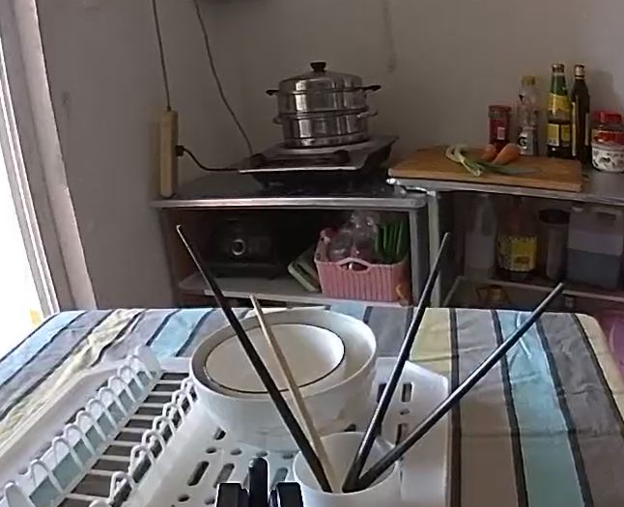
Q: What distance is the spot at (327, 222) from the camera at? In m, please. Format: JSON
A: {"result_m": 1.61}
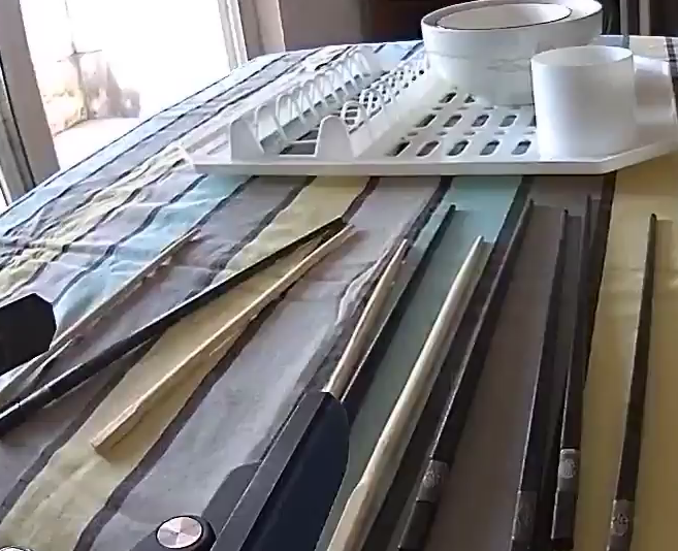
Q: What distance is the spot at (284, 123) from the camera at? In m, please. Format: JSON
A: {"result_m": 0.53}
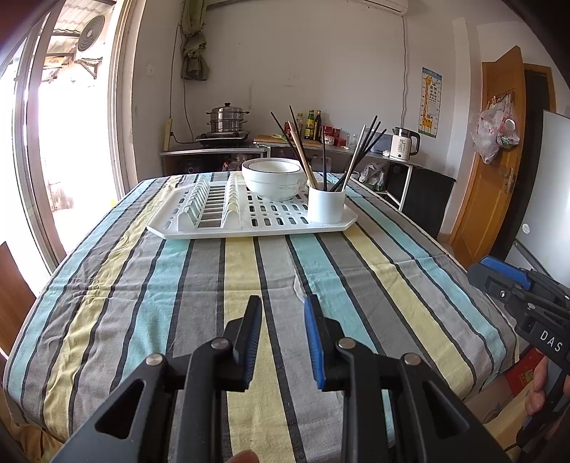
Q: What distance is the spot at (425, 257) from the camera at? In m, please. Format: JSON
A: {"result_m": 0.34}
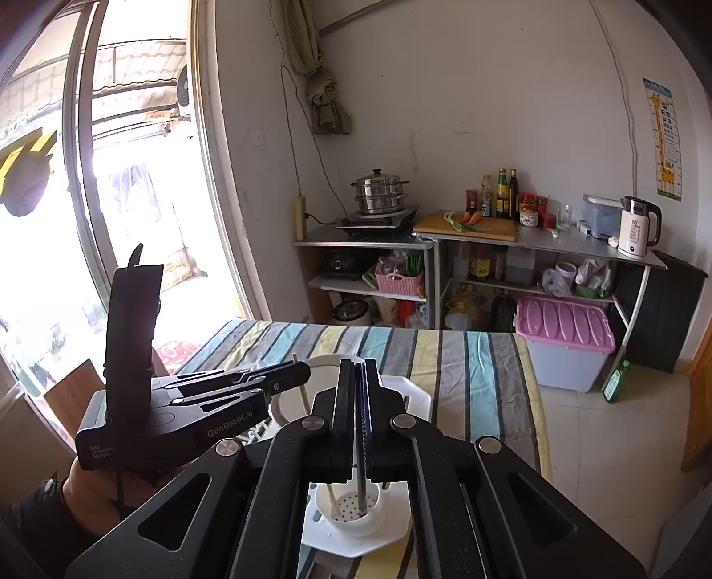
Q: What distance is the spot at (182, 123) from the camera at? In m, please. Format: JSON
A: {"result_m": 2.05}
